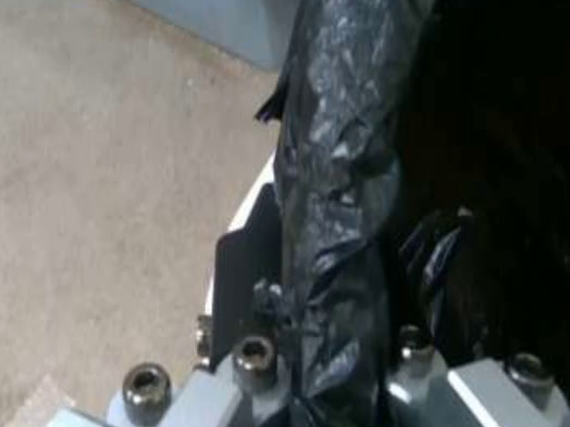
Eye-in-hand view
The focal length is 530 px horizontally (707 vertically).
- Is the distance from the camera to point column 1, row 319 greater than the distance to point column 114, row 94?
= no
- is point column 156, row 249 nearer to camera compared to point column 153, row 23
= yes
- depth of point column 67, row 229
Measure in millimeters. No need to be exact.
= 581
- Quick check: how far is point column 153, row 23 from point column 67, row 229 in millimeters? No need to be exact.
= 275
